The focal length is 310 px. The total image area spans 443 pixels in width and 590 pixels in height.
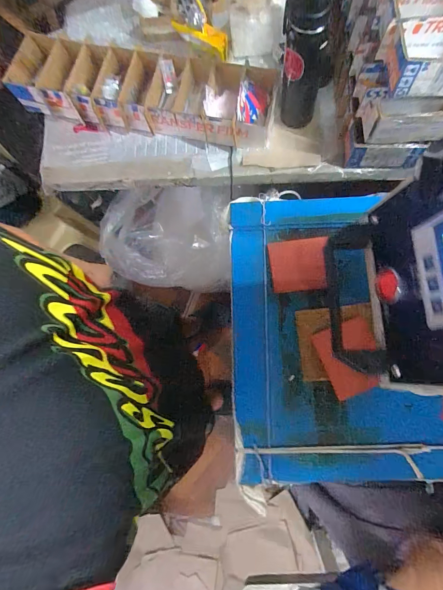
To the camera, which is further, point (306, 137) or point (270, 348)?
point (306, 137)

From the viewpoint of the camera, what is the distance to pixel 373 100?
572 millimetres

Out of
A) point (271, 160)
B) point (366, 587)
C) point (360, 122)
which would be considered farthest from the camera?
point (271, 160)

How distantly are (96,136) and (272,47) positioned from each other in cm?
50.2

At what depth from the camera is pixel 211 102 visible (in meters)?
0.704

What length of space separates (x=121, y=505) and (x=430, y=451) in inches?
14.72

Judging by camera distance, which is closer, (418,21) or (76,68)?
(418,21)

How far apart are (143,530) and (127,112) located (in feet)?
4.675

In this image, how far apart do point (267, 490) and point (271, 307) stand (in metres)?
1.121

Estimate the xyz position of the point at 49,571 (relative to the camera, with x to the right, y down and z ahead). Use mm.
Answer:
(-83, 137, 171)

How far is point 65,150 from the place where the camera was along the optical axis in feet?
2.608

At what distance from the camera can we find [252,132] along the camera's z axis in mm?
678

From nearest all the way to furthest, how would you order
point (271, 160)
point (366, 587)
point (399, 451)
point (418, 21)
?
point (366, 587), point (399, 451), point (418, 21), point (271, 160)

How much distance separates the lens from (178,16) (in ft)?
2.801

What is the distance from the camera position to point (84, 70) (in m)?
0.796

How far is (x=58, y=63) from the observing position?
2.659 feet

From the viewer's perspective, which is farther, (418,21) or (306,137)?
(306,137)

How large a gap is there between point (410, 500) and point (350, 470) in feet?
0.538

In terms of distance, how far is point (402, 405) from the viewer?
400 mm

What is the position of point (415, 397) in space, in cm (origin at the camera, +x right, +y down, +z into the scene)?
(26.0, 13.5, 39.8)

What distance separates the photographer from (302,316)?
43.6cm

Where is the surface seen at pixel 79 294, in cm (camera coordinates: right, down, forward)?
(-13.1, -0.2, 31.2)

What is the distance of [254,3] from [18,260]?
2.679ft
